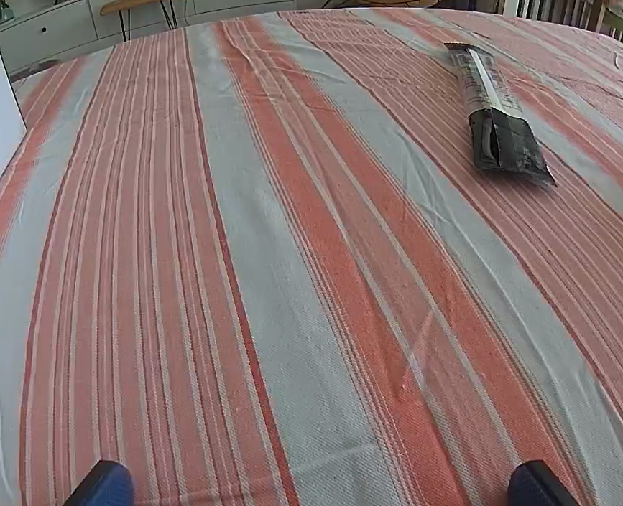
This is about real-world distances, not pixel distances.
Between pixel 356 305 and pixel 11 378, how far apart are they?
0.127 meters

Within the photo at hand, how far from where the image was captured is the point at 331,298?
14.9 cm

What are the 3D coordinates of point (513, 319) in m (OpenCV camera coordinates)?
(0.070, 0.021, 0.142)

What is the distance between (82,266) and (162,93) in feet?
0.586

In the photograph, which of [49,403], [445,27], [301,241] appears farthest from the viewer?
[445,27]

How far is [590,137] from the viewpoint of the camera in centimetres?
25.3

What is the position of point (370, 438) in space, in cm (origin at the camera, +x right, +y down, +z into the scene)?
(1.6, 5.0, 11.2)

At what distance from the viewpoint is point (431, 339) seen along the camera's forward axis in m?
0.136

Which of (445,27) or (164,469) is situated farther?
(445,27)

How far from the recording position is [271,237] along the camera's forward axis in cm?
17.3

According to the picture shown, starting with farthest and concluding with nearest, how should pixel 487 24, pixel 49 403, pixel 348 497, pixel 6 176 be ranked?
pixel 487 24 > pixel 6 176 > pixel 49 403 > pixel 348 497

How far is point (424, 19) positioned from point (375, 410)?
490 mm

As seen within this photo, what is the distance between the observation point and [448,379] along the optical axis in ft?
0.410

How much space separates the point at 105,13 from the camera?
1998 mm

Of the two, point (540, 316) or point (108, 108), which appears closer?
point (540, 316)

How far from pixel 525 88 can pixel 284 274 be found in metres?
0.272

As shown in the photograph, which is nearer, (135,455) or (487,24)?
(135,455)

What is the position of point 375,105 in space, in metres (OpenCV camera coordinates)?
(0.039, -0.093, 0.263)

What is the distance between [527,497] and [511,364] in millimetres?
50

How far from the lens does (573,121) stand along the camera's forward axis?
0.269m

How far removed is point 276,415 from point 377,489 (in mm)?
35

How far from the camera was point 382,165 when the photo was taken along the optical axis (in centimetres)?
21.1

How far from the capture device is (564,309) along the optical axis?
0.474ft
